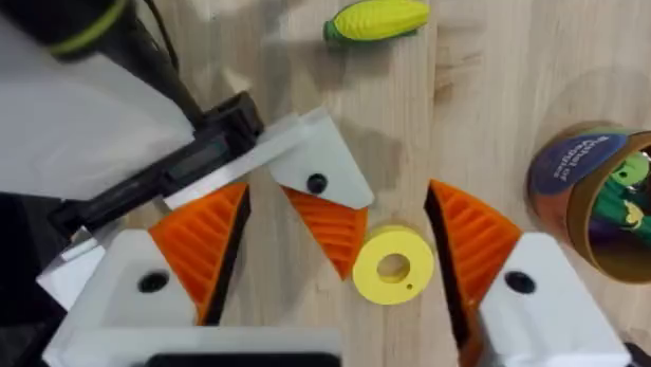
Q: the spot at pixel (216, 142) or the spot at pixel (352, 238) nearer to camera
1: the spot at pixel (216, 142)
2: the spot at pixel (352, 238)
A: 1
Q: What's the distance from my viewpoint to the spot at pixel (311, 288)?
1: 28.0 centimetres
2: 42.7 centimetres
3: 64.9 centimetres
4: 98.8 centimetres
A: 2
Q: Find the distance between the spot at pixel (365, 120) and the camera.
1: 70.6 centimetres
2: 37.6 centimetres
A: 2
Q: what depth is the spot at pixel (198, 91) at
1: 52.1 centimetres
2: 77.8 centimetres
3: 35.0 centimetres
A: 3
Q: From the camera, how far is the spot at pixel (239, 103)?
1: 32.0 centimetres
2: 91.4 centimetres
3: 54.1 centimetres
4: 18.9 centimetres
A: 4
